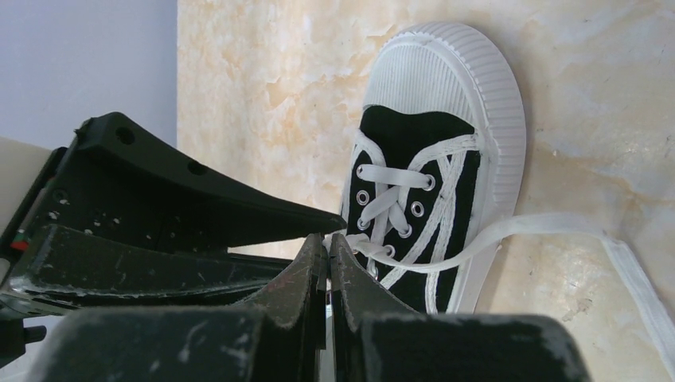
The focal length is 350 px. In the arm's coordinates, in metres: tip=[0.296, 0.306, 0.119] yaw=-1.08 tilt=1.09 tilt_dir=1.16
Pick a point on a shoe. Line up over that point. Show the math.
Shoe: pixel (432, 185)
Going straight down, the gripper lands at: (411, 225)
Gap right in the image ~ 0.012 m
Gap up in the image ~ 0.022 m
Image right, in the arm's axes = (cos(yaw), sin(yaw)) = (cos(-1.08), sin(-1.08)) = (0.471, -0.882)
Image up, in the arm's axes = (-sin(yaw), cos(yaw)) = (0.882, 0.471)
Move = gap right * image right + gap up * image up = 0.012 * (0.471, -0.882) + 0.022 * (0.882, 0.471) = (0.025, 0.000) m
New position = tip + move = (0.296, 0.306) + (0.025, 0.000) = (0.321, 0.306) m
Length of the move = sqrt(0.025**2 + 0.000**2) = 0.025 m
Lined up to begin with (within 0.02 m)? 0.025 >= 0.02, so no
